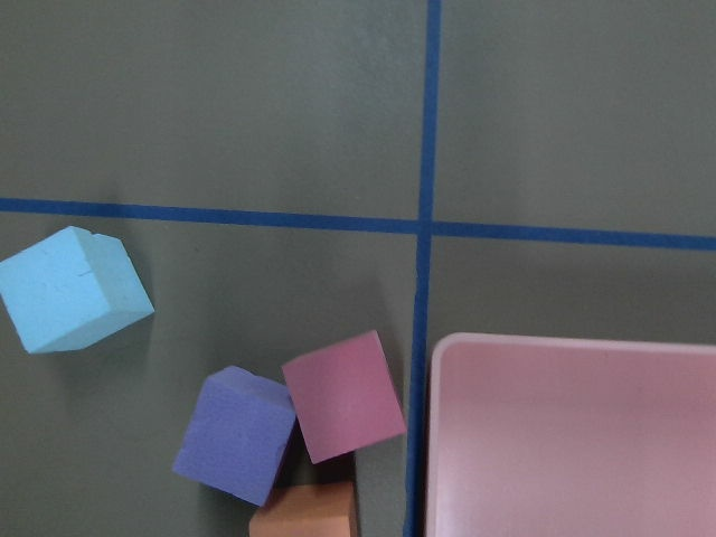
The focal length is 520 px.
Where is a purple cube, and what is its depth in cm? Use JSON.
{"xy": [242, 422], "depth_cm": 30.8}
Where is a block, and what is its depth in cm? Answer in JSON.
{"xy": [71, 290], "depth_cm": 31.7}
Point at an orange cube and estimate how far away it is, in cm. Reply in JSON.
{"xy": [304, 509], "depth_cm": 32.0}
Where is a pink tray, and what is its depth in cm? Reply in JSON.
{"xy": [563, 436], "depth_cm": 35.4}
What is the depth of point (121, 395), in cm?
36.9
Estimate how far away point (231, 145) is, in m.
0.38
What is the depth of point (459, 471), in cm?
35.5
